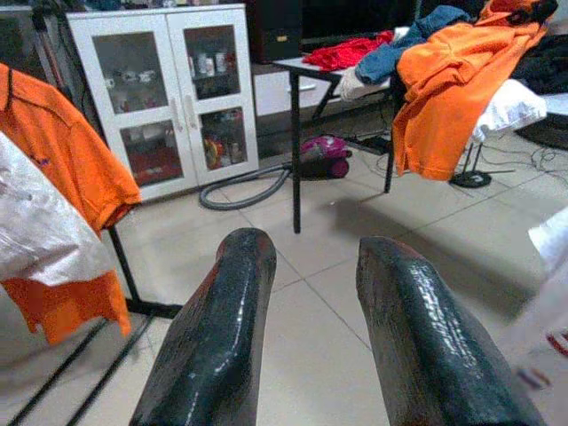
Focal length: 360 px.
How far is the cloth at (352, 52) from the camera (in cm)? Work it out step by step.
Physical size: about 24.4 cm
Edge pixels: (312, 64), (389, 42)
Size in the image = sqrt((389 - 312)^2 + (64 - 42)^2) = 80 px
Depth = focal length * physical size / size in the image = 360 * 24.4 / 80 = 109.8 cm
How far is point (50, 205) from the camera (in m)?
0.636
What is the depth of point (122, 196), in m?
0.757
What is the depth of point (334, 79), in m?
1.003
